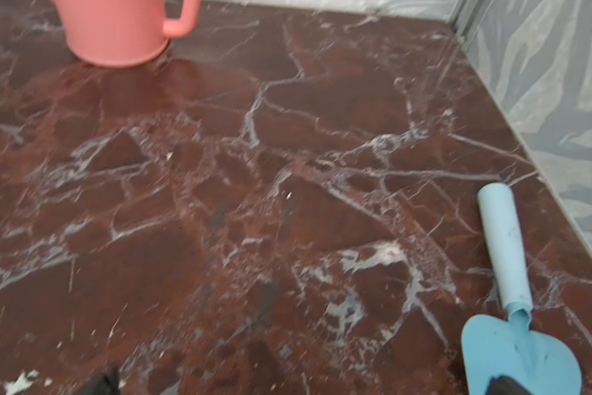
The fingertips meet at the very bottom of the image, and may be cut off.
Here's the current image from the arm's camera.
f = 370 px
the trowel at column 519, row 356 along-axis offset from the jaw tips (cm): 8.9
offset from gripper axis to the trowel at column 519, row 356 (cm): right 13.4 and down 9.8
